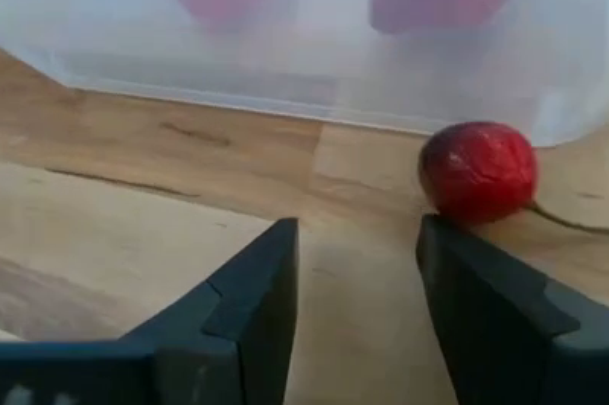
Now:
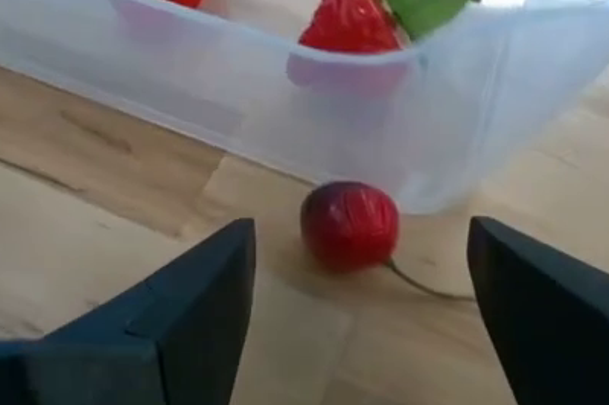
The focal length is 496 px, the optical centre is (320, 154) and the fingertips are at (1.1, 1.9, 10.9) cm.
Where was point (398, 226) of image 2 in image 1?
[535, 163]
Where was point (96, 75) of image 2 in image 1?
[181, 75]
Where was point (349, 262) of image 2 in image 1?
[481, 214]
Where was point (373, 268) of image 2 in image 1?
[514, 215]
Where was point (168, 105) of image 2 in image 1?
[257, 89]
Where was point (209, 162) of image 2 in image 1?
[312, 138]
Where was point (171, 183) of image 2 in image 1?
[278, 168]
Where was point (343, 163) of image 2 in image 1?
[459, 105]
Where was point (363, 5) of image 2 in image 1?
out of view
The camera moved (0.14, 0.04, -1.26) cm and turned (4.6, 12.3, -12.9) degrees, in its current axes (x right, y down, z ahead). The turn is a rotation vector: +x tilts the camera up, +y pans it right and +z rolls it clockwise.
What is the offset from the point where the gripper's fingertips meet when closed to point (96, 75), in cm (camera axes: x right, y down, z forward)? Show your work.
In image 1: (181, 75)
Lens distortion: small
Without the rotation = (181, 75) rotated by (-4.6, -12.3, 12.9) degrees = (79, 67)
Disparity in x = 79 - 96 = -17 px
Pixels from centre = 79 - 320 = -241 px
Depth = (focal length * move right - pixels from centre * move ahead) / disparity = (496 * 0.14 - (-241) * (-1.26)) / (-17) = (69.44 - 303.66) / (-17) = -234.22 / (-17) = 13.8 cm
Right of the camera = (x - centre x) * depth / focal length = (96 - 320) * 13.8 / 496 = -6.2 cm
Down from the camera = (y - centre y) * depth / focal length = (75 - 154) * 13.8 / 496 = -2.2 cm
Offset = (right, down, depth) - fingertips = (-6.2, -2.2, 13.8) - (1.1, 1.9, 10.9) = (-7.3, -4.1, 2.9) cm
Between the fingers? no
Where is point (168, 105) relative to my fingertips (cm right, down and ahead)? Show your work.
In image 1: (257, 89)
Lens distortion: small
Without the rotation = (257, 89) rotated by (-4.6, -12.3, 12.9) degrees = (159, 102)
Disparity in x = 159 - 168 = -9 px, too small to triangulate
Estimated depth ≈ 14.7 cm
Right of the camera = (x - centre x) * depth / focal length = (168 - 320) * 14.7 / 496 = -4.5 cm
Down from the camera = (y - centre y) * depth / focal length = (105 - 154) * 14.7 / 496 = -1.5 cm
Offset = (right, down, depth) - fingertips = (-4.5, -1.5, 14.7) - (1.1, 1.9, 10.9) = (-5.6, -3.4, 3.8) cm
Between the fingers? no
